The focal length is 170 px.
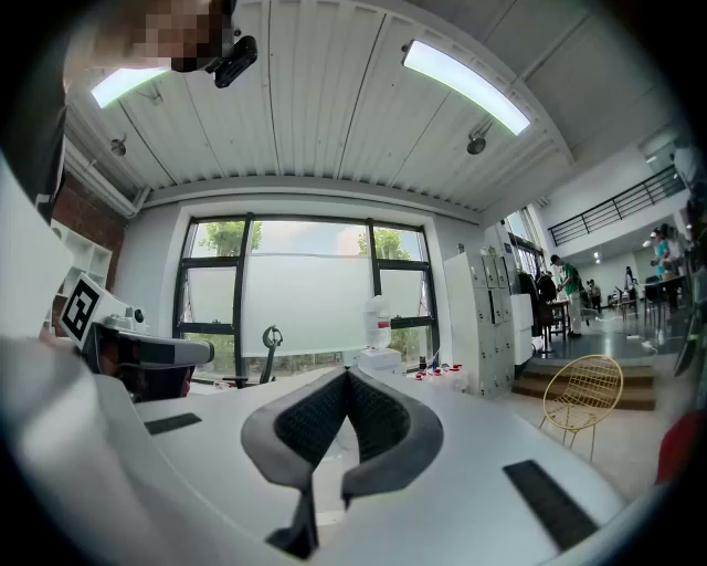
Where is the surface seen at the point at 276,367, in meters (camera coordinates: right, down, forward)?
(-0.870, 0.981, 1.807)

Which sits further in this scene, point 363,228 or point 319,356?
point 363,228

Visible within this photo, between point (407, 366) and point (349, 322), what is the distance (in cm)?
107.9

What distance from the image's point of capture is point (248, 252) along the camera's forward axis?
1911 mm

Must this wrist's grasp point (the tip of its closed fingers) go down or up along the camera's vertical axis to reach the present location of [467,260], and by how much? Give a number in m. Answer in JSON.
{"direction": "up", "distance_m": 0.360}

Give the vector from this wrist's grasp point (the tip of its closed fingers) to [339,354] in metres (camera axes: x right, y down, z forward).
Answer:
(-0.110, 0.799, 1.892)

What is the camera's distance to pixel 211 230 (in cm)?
189.5

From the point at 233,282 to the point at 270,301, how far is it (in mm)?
554

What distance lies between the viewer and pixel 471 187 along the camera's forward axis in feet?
6.38

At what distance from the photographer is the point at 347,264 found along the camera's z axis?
86.95 inches

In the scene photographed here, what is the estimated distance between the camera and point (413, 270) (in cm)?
239.9

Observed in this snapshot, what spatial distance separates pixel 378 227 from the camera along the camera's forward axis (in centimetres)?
243.4

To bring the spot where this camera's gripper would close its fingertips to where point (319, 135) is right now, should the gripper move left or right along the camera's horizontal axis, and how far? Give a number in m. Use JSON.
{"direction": "left", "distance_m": 0.281}

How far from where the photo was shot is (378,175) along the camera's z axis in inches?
74.22

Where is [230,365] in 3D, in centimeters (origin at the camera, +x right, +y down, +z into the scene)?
(-144.4, 96.6, 167.4)

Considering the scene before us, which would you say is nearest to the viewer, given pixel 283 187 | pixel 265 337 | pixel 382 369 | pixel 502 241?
pixel 265 337

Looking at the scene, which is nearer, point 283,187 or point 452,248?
point 283,187

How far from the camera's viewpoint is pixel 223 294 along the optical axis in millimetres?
1823

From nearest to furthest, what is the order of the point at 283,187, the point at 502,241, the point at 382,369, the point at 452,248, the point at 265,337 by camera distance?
1. the point at 265,337
2. the point at 382,369
3. the point at 283,187
4. the point at 452,248
5. the point at 502,241

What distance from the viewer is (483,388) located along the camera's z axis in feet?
4.74

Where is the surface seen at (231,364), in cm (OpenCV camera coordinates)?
(-142.7, 95.0, 167.7)

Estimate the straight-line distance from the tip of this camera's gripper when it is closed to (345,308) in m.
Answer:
1.99

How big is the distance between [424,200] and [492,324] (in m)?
1.92

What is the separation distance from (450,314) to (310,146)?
2594 mm

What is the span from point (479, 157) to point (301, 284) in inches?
107.48

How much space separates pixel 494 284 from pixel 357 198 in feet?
6.94

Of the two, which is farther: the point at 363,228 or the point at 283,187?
the point at 363,228
